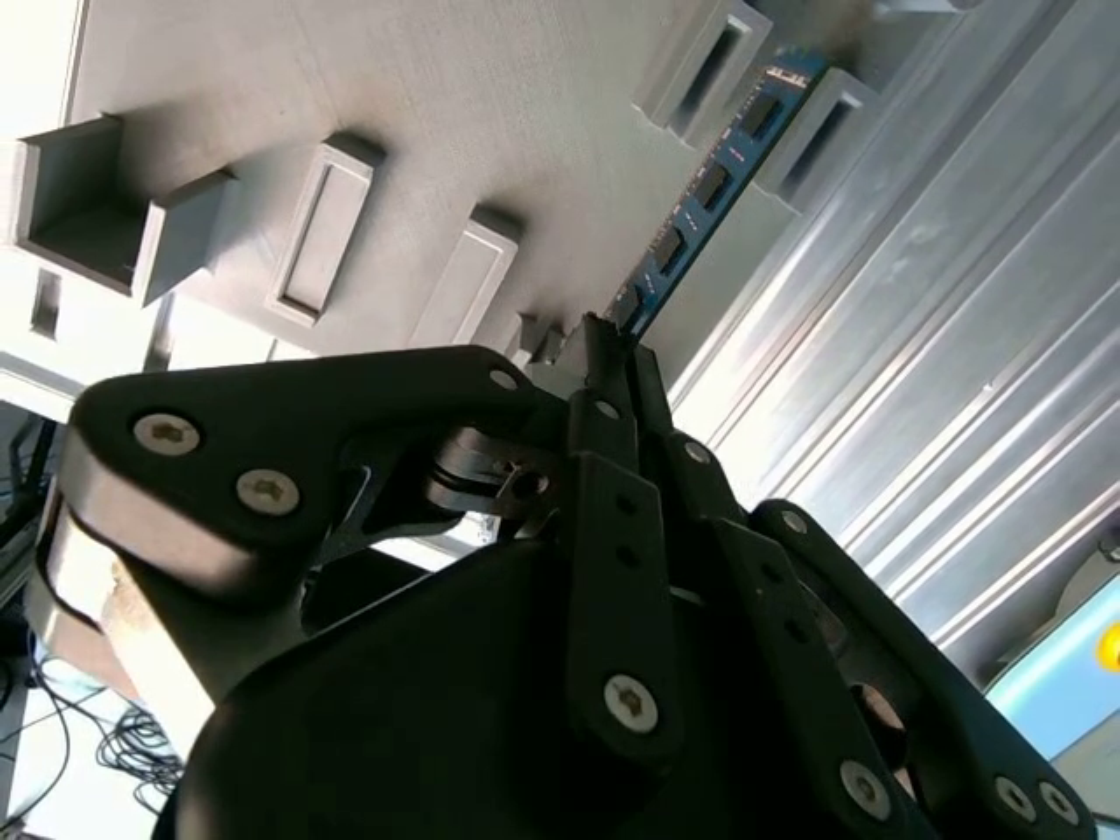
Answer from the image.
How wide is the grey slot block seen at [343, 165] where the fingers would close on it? approximately 17 mm
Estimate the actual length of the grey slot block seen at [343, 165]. approximately 60 mm
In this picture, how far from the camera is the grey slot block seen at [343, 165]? approximately 200 mm
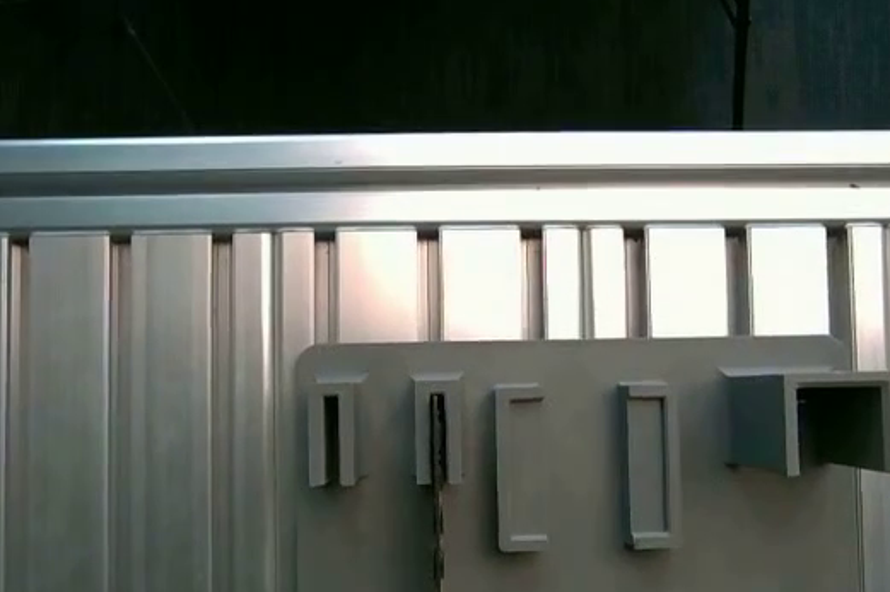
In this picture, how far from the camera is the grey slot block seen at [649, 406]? approximately 242 mm
